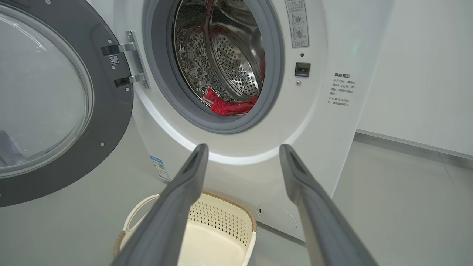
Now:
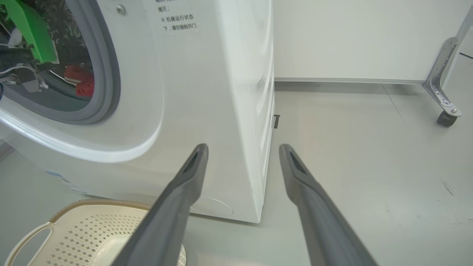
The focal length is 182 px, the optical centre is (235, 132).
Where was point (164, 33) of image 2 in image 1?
[325, 104]
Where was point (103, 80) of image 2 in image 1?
[256, 112]
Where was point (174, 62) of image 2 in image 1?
[321, 118]
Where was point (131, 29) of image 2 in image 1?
[297, 93]
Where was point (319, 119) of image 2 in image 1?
[373, 171]
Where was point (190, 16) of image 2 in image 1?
[347, 100]
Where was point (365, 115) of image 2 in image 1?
[418, 178]
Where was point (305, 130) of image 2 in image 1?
[358, 178]
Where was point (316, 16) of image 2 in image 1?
[386, 83]
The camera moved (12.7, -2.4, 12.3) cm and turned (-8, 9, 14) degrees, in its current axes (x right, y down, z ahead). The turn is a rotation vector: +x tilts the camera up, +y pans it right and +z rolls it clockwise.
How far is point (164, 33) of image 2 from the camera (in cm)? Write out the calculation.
In image 1: (325, 104)
Lens distortion: small
With the camera's turn undone = (325, 104) rotated by (8, -9, -14) degrees = (283, 63)
Parallax in x = 283 − 164 = 119 px
Pixels from centre = 283 − 235 = 48 px
Depth = (focal length × move right − pixels from centre × move ahead) / parallax = (182 × 12.7 − 48 × 12.3) / 119 = (2311.4 − 590.4) / 119 = 1721 / 119 = 14.5 cm
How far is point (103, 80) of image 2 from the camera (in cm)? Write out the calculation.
In image 1: (256, 112)
Lens distortion: small
With the camera's turn undone = (256, 112) rotated by (8, -9, -14) degrees = (219, 85)
Parallax in x = 219 − 103 = 116 px
Pixels from centre = 219 − 235 = -16 px
Depth = (focal length × move right − pixels from centre × move ahead) / parallax = (182 × 12.7 − (-16) × 12.3) / 116 = (2311.4 − (-196.8)) / 116 = 2508.2 / 116 = 21.6 cm
